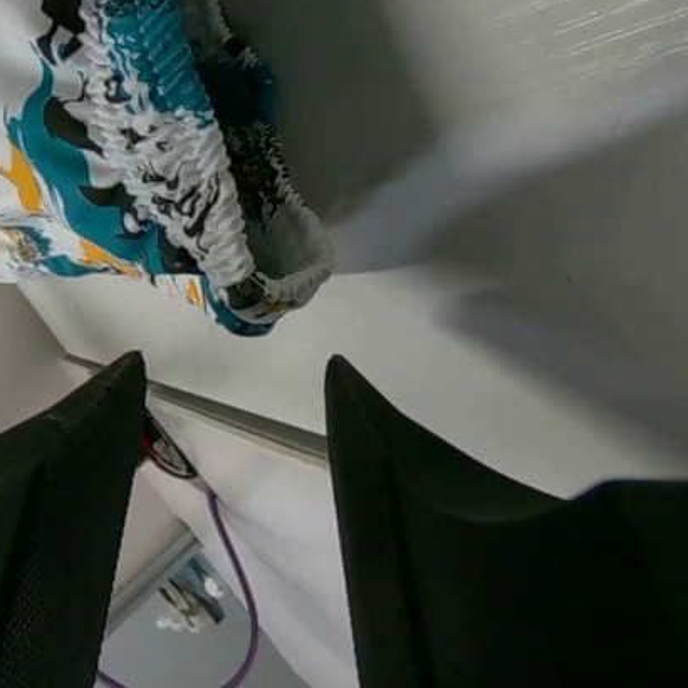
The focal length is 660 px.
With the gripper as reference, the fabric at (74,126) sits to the left.
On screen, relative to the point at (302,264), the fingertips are lower.
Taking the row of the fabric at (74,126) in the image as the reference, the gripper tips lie below it.
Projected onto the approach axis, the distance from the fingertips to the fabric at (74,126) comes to 2.1 cm.
